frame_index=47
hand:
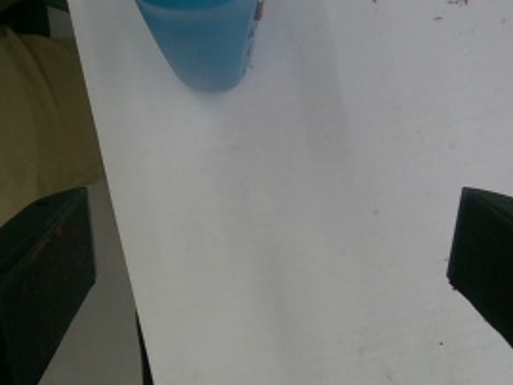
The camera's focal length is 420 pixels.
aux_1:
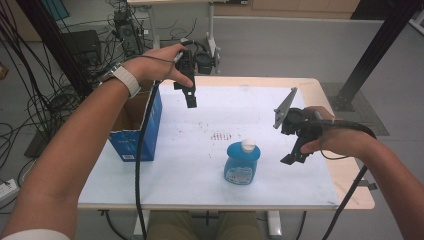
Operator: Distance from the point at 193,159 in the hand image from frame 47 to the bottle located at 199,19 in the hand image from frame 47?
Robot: 15.5 cm
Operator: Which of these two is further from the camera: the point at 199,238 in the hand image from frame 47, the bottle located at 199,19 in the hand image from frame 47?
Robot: the point at 199,238 in the hand image from frame 47
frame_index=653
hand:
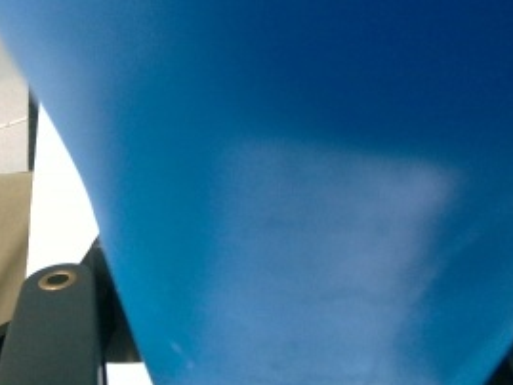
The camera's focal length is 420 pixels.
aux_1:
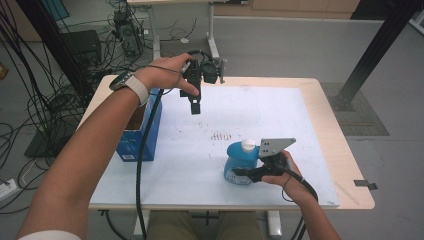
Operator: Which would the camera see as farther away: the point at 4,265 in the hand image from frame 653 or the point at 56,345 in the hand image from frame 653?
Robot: the point at 4,265 in the hand image from frame 653
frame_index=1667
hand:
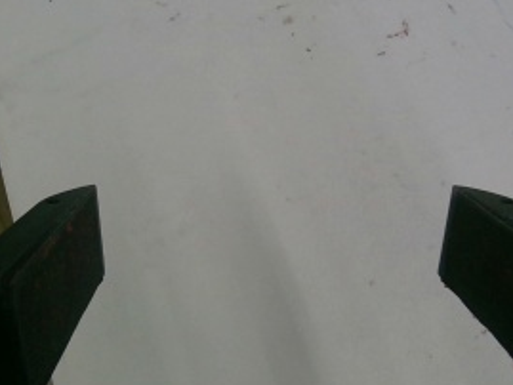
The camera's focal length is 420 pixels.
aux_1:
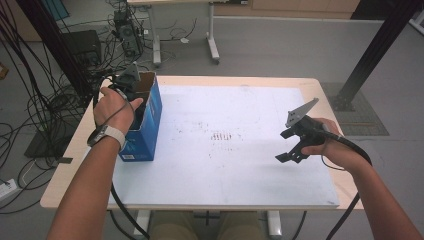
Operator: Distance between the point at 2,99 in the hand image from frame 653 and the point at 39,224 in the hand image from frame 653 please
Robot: 141.4 cm
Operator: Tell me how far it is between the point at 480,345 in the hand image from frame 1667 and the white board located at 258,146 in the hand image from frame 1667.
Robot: 14.5 cm
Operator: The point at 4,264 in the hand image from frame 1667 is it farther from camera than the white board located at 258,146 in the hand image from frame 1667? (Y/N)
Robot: N
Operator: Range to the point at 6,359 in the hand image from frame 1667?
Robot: 6.3 cm
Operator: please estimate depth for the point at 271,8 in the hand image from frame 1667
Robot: 24.6 cm
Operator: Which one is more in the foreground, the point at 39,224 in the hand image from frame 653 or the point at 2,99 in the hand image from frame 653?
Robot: the point at 39,224 in the hand image from frame 653
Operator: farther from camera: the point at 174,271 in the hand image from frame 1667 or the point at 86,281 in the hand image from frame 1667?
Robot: the point at 174,271 in the hand image from frame 1667
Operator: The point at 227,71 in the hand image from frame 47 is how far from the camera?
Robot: 19.3 cm
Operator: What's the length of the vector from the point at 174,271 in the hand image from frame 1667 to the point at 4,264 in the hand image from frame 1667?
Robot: 15.1 cm
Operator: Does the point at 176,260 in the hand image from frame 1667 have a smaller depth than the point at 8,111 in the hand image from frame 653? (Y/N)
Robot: Y
